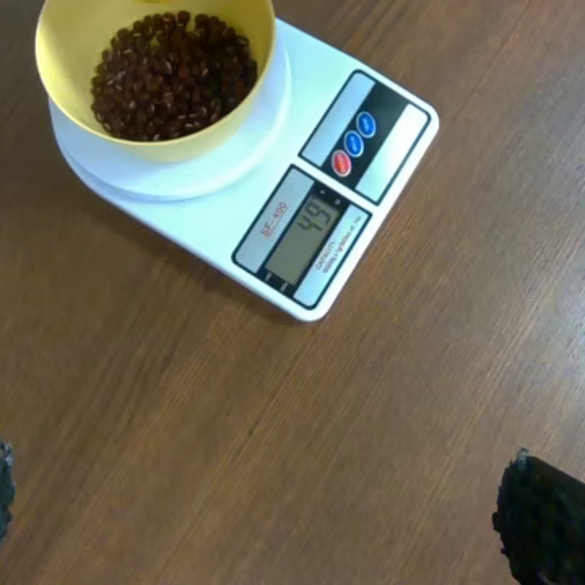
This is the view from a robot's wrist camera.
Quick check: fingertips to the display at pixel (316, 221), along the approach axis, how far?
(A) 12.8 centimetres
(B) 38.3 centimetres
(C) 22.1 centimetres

(C)

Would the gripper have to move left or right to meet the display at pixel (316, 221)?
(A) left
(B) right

(B)

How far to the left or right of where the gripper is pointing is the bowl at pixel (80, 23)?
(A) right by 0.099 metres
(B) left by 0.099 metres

(B)

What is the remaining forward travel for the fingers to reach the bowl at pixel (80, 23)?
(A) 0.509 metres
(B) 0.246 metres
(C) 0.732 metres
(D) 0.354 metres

(B)

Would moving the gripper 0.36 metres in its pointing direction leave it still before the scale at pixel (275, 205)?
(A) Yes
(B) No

(B)

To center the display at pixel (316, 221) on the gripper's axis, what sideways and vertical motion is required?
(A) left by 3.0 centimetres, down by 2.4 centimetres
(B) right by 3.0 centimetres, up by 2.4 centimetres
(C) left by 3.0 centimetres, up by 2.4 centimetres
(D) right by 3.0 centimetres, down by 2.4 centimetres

(D)

